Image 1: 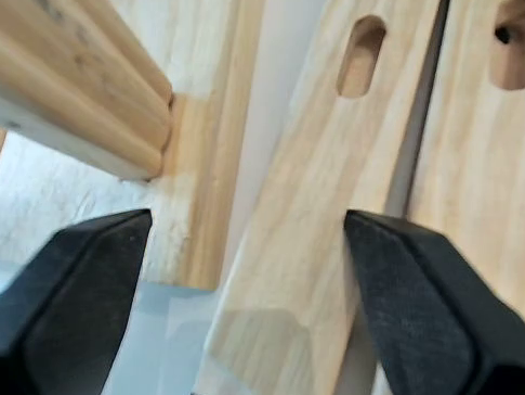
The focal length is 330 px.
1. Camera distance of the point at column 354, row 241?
9.3cm
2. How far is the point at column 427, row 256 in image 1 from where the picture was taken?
6.5cm
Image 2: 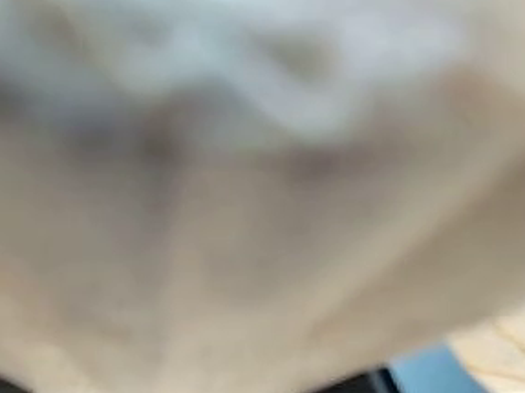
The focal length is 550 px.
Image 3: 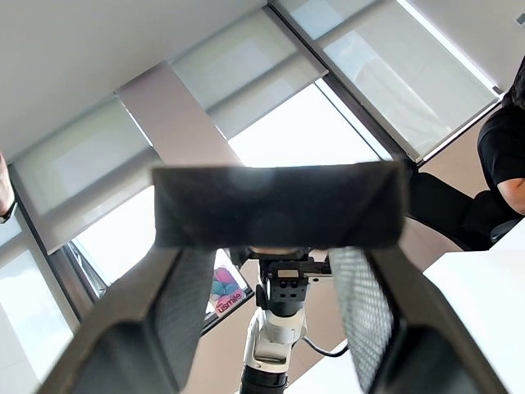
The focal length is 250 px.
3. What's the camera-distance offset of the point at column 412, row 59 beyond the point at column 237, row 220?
218.8cm
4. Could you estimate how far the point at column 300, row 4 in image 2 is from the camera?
4.5cm
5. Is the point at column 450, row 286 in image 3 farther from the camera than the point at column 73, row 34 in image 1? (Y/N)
Y
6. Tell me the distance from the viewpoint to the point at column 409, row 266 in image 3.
6.3cm
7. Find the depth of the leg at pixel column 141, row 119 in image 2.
4.4cm
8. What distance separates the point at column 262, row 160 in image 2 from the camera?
4.8cm
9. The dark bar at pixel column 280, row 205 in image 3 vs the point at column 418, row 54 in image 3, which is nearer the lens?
the dark bar at pixel column 280, row 205 in image 3
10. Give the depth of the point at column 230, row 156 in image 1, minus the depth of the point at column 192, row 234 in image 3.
6.6cm
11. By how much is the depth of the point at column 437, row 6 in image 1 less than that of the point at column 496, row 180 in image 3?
71.5cm
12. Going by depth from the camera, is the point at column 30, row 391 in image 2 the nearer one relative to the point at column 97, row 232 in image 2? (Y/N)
N
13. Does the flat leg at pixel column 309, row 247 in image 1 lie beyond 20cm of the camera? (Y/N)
N
